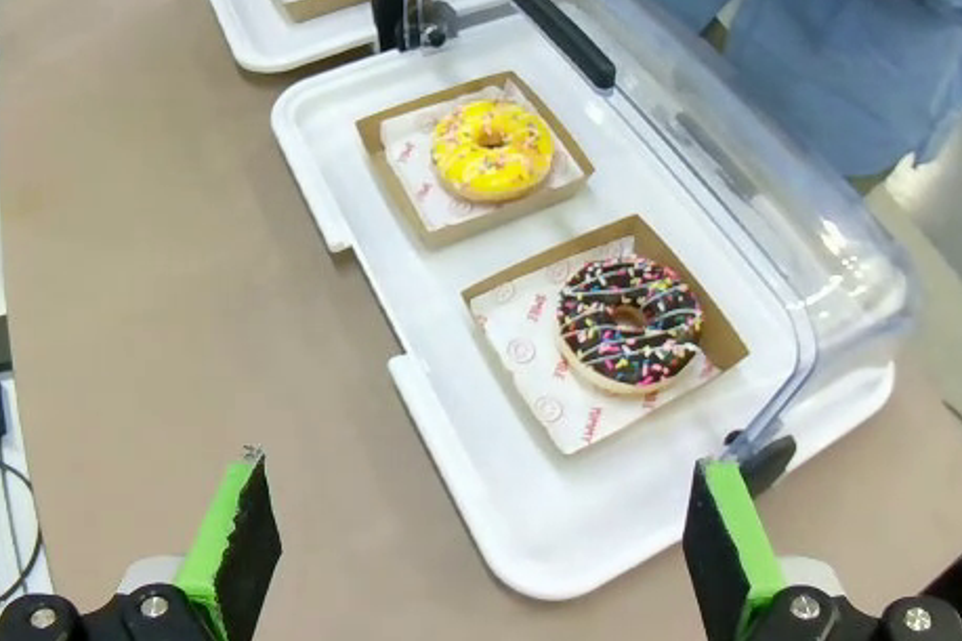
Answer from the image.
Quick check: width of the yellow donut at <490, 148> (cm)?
8.8
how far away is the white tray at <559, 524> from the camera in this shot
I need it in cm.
42.0
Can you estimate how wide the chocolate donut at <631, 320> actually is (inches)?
3.6
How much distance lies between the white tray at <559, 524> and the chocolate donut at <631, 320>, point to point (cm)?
13.2
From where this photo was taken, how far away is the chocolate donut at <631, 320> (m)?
0.459
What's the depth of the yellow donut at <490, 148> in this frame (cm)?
56.6
